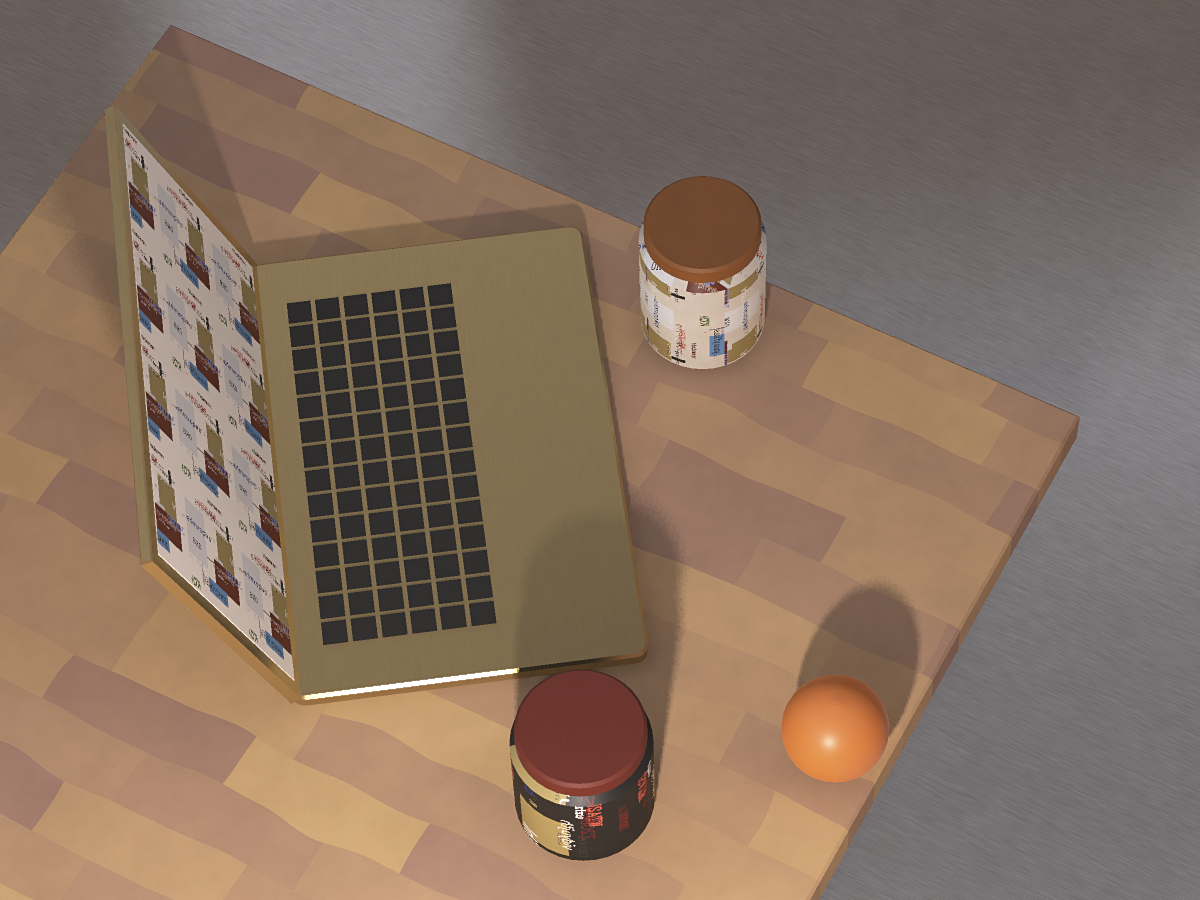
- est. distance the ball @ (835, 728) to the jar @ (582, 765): 16 cm.
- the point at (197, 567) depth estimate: 230 cm.
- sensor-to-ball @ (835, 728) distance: 233 cm.
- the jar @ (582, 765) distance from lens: 228 cm.
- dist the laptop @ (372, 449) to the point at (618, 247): 23 cm.
